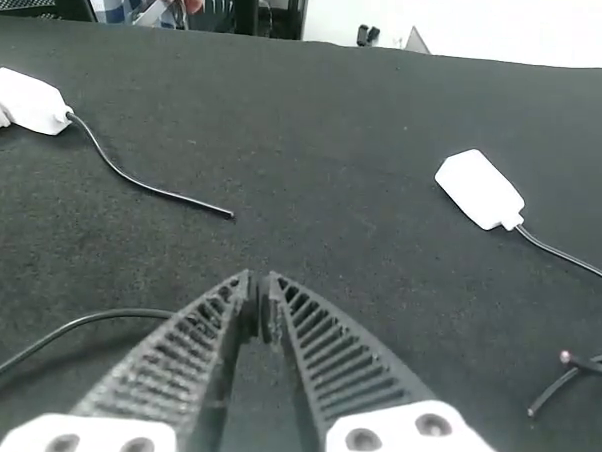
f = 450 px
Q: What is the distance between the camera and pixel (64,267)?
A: ~22.6 centimetres
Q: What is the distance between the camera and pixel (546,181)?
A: ~29.5 centimetres
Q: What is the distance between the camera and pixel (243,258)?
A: ~23.8 centimetres
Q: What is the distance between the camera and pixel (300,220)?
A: ~25.8 centimetres
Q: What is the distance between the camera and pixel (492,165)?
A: ~30.5 centimetres
